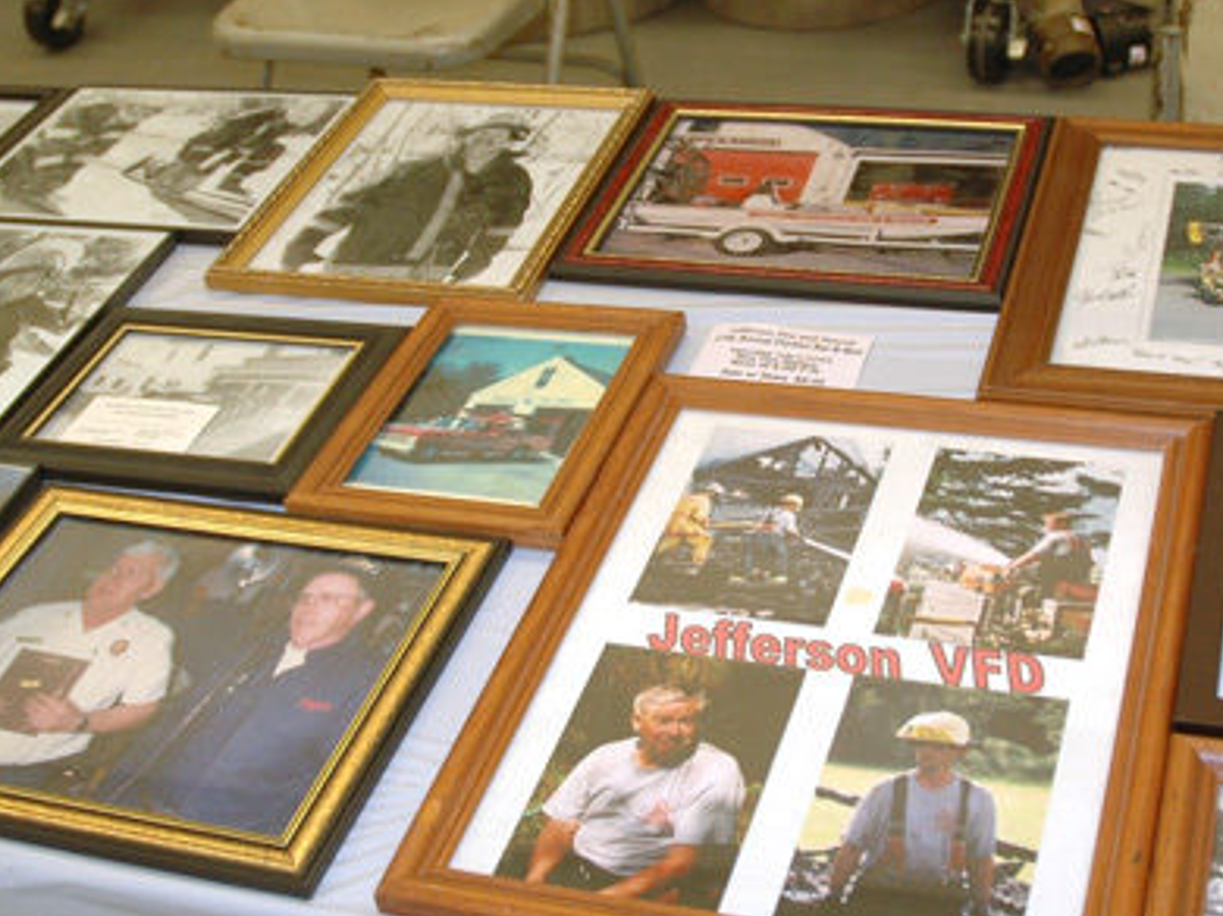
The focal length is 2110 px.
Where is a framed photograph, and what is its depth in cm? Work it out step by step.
Pixel: (835, 704)
Edges: (396, 854), (1180, 597)
Apparent size = √((1180 - 396)² + (854 - 597)²) = 825 px
Actual size ≈ 45.6 cm
Distance from the camera = focal length · actual size / apparent size = 2110 · 45.6 / 825 = 116.6 cm
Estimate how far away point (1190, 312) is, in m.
1.43
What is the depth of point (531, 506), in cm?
132.6
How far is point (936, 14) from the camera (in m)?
3.54
